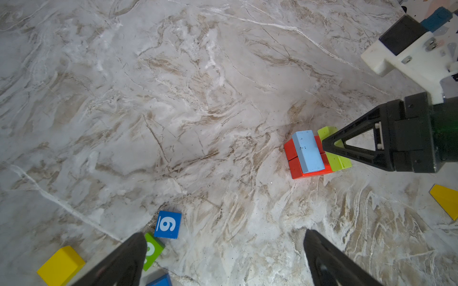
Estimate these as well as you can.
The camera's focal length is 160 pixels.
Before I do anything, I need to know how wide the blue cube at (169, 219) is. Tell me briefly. I'd estimate 30 mm.
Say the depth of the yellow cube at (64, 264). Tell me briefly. 187 mm from the camera.
